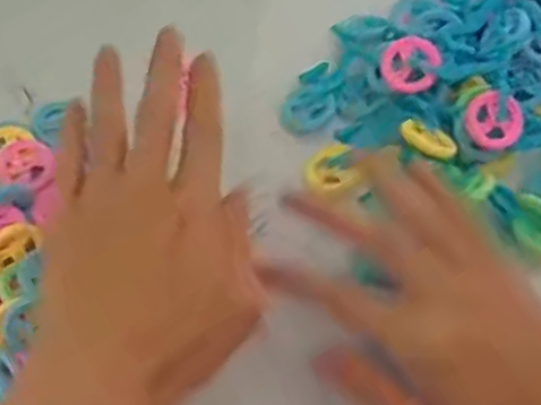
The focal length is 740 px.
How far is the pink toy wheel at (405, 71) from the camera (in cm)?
39.4
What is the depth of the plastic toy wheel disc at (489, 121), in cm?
38.2
